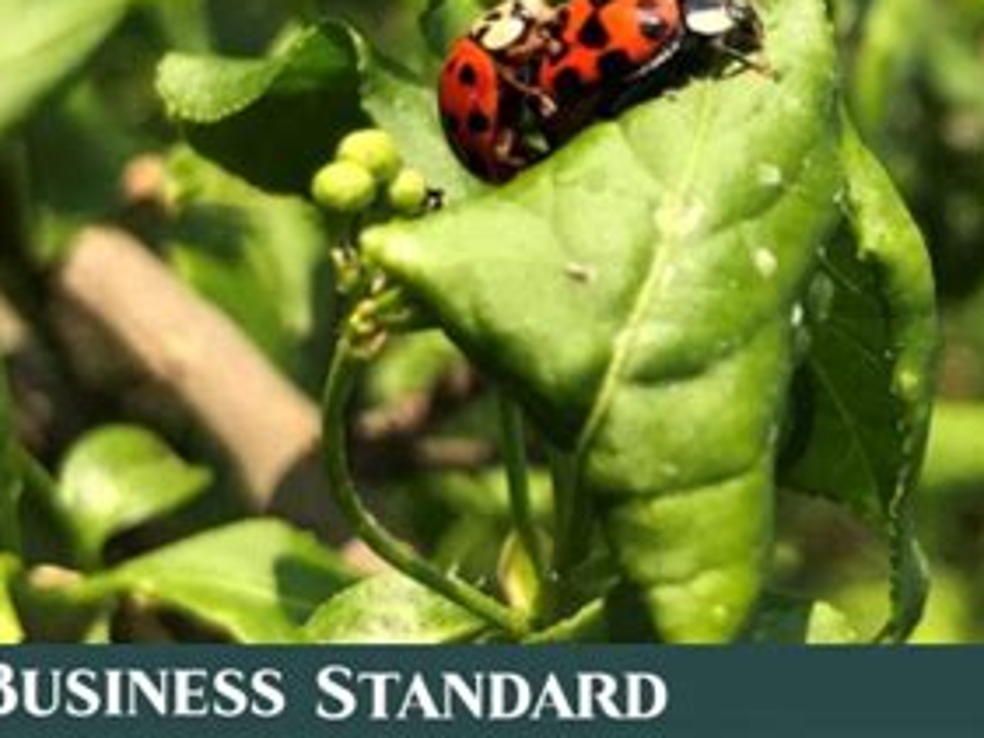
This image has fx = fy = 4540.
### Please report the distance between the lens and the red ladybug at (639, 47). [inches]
about 5.6 inches

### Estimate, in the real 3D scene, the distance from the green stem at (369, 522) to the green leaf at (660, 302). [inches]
about 0.7 inches

